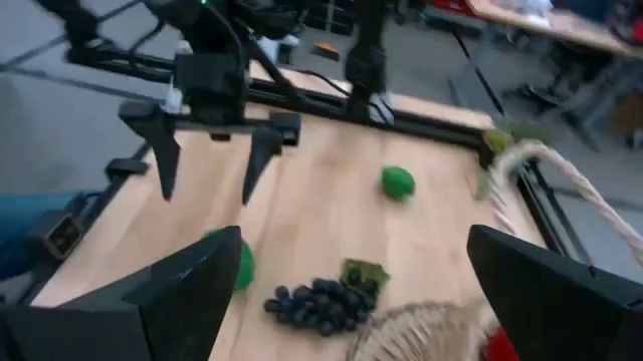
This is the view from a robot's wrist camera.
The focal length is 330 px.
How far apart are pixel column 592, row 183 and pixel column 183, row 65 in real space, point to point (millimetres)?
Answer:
2812 mm or so.
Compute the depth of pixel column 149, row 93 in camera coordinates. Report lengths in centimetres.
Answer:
196.3 cm.
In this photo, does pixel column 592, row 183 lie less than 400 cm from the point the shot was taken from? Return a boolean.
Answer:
true
